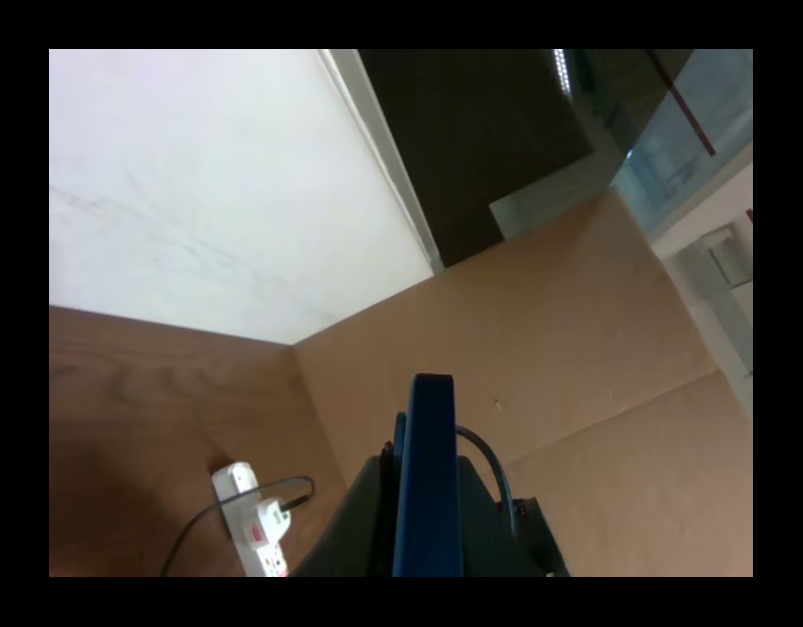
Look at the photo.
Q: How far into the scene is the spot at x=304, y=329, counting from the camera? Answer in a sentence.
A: It's roughly 99.5 cm from the lens.
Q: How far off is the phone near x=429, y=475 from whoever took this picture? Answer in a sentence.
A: That's 7.4 cm.
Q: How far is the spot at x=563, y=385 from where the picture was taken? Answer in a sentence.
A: It's roughly 91.5 cm from the lens.
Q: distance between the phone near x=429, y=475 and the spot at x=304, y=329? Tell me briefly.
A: Around 94.2 cm, point to point.
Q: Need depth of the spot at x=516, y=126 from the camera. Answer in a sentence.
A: It's roughly 85.6 cm from the lens.
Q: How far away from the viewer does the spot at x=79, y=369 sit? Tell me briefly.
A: 48.5 cm, roughly.
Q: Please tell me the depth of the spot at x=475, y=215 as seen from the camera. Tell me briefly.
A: Estimated at 101.5 cm.
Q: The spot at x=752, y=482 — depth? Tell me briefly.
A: Maybe 81.3 cm.
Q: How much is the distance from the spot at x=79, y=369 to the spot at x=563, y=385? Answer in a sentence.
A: It comes to 77.3 cm.
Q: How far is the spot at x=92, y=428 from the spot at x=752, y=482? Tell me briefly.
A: About 100.4 cm.
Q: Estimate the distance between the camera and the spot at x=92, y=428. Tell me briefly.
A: About 46.9 cm from the camera.
